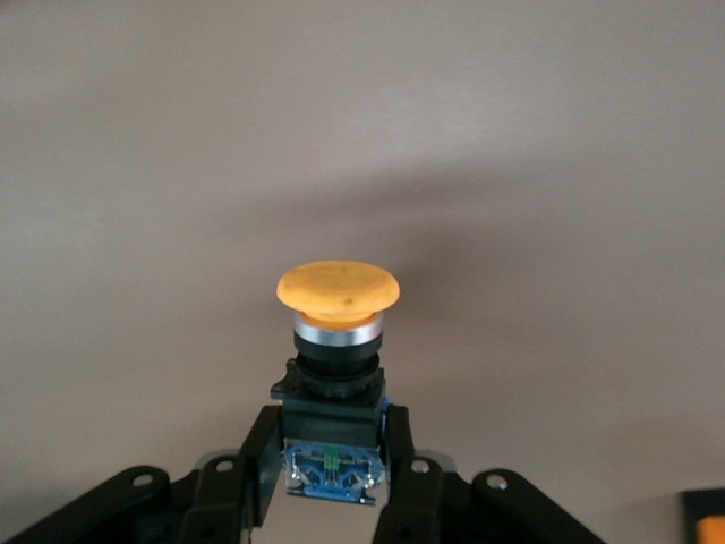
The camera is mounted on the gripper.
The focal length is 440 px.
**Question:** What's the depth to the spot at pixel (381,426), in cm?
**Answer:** Maybe 15.2 centimeters.

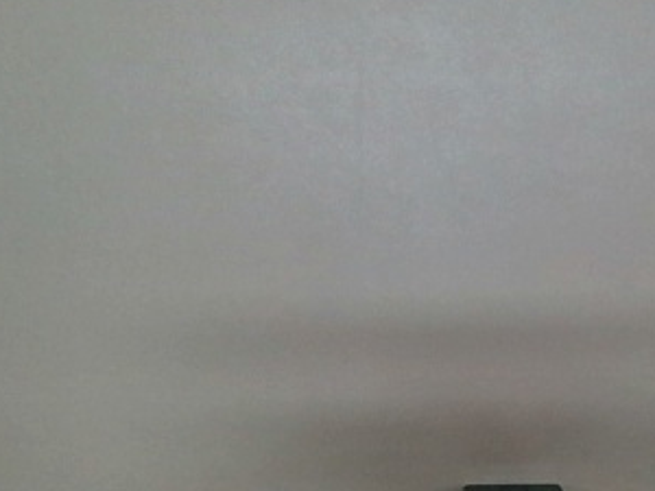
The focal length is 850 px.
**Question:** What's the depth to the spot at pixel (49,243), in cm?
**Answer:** Maybe 62.4 centimeters.

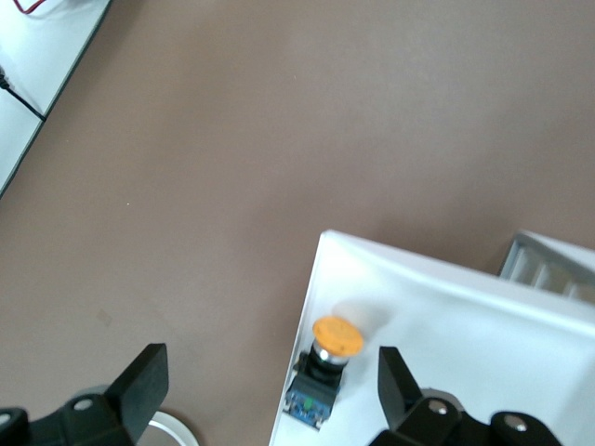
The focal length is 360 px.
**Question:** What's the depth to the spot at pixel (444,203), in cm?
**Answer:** Maybe 44.4 centimeters.

